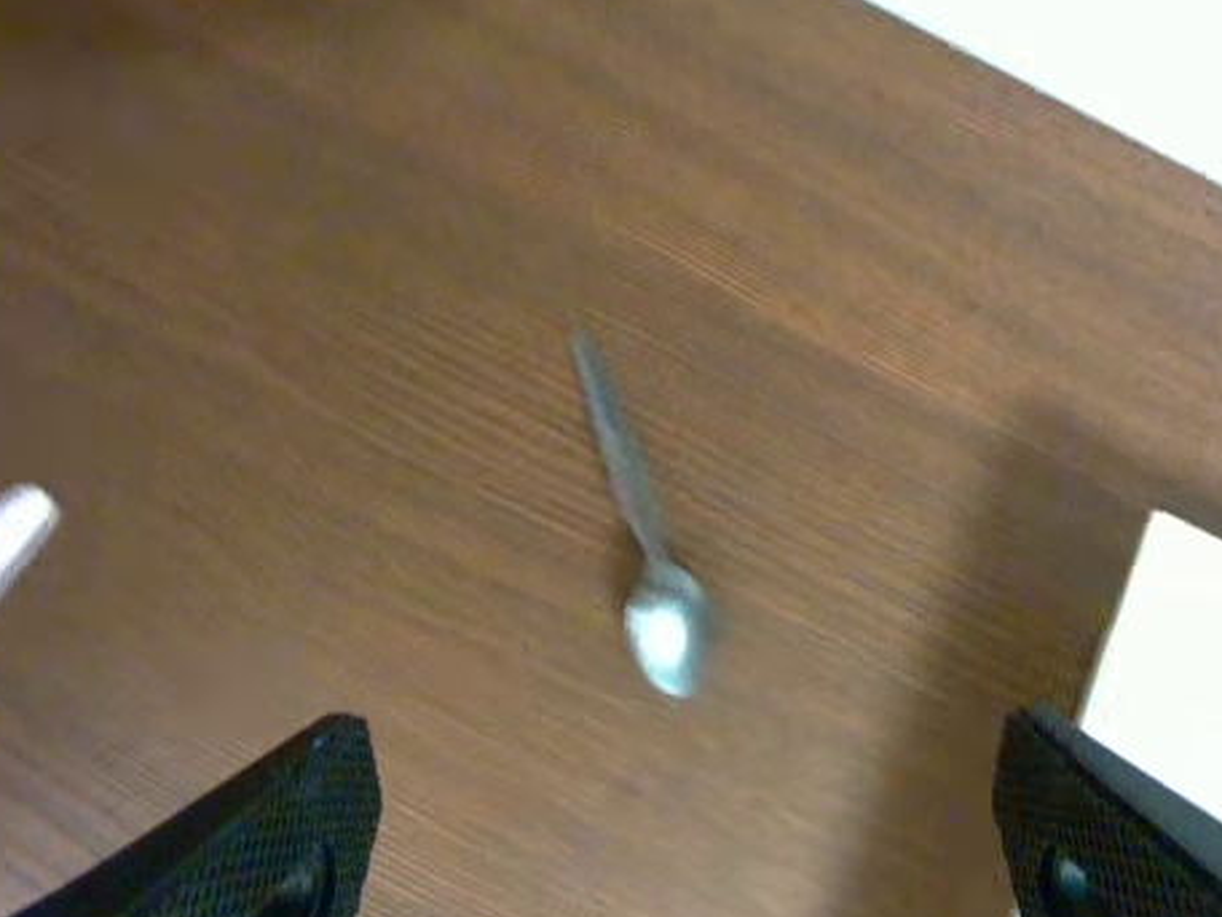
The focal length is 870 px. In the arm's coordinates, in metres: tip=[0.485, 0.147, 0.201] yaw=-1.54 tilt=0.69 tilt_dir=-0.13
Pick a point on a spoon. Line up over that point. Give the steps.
Spoon: at (665, 628)
Where the gripper would land: (611, 680)
Error right in the picture ≈ 0.018 m
Error up in the picture ≈ 0.016 m
Picture right, in the arm's axes = (cos(yaw), sin(yaw)) = (cos(-1.54), sin(-1.54)) = (0.031, -1.000)
Picture up, in the arm's axes = (-sin(yaw), cos(yaw)) = (1.000, 0.031)
Move = error right × picture right + error up × picture up = 0.018 × (0.031, -1.000) + 0.016 × (1.000, 0.031) = (0.017, -0.018) m
New position = tip + move = (0.485, 0.147) + (0.017, -0.018) = (0.502, 0.129) m
Distance to move = √(0.017² + (-0.018)²) = 0.025 m
Lined up before moving (within 0.02 m)? 0.025 ≥ 0.02, so no
